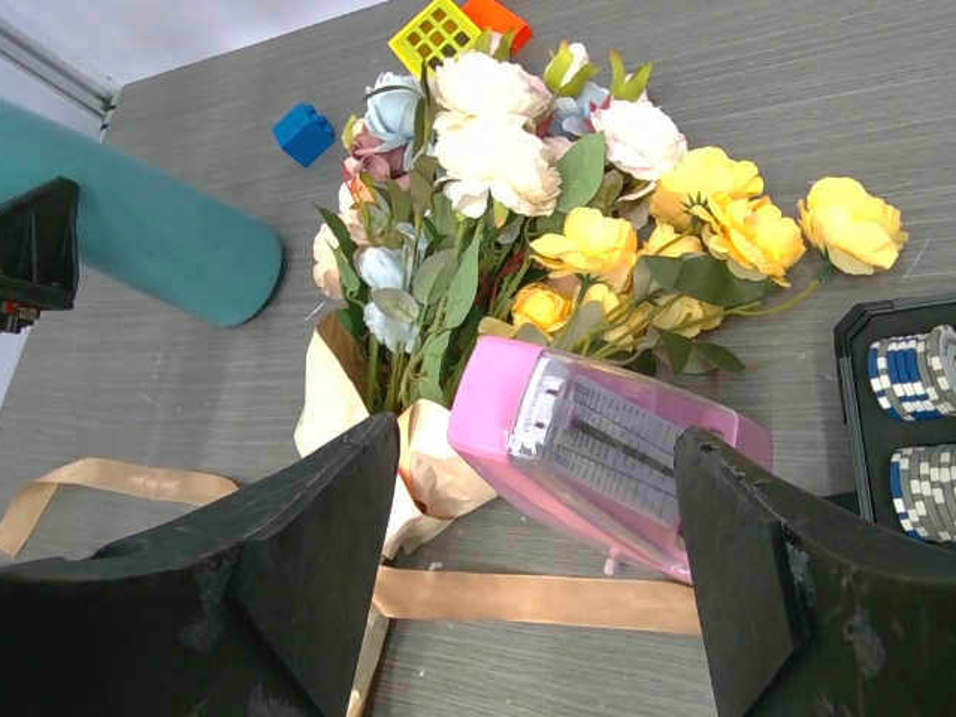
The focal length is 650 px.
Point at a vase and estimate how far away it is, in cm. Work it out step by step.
Location: (166, 238)
Edge pixels: (87, 263), (135, 161)
Size in the image = sqrt((135 - 87)^2 + (263 - 161)^2) = 113 px
Actual size: about 8.0 cm
Depth = focal length * actual size / size in the image = 650 * 8.0 / 113 = 46.0 cm
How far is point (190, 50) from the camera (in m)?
0.75
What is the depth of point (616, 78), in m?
0.42
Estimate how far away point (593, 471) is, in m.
0.21
